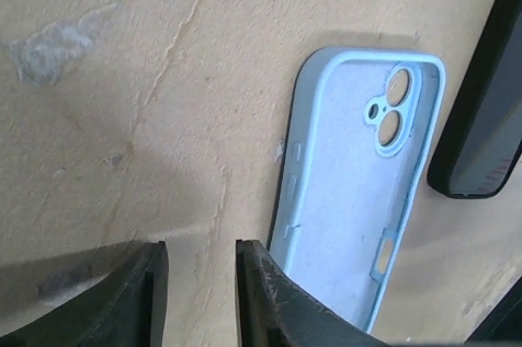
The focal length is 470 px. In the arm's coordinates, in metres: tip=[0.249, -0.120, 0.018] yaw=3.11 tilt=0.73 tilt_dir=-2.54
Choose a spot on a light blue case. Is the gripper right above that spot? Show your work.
Light blue case: at (351, 177)
Spot straight below the gripper: (181, 232)
Error right in the image ≈ 0.082 m
Error up in the image ≈ 0.000 m
Image right, in the arm's axes = (cos(yaw), sin(yaw)) = (cos(3.11), sin(3.11)) = (-1.000, 0.032)
Image up, in the arm's axes = (-sin(yaw), cos(yaw)) = (-0.032, -1.000)
Move = error right × image right + error up × image up = 0.082 × (-1.000, 0.032) + 0.000 × (-0.032, -1.000) = (-0.082, 0.003) m
New position = tip + move = (0.249, -0.120) + (-0.082, 0.003) = (0.167, -0.117) m
Distance to move = √((-0.082)² + 0.003²) = 0.082 m
Lined up (within 0.02 m)? 0.082 ≥ 0.02, so no
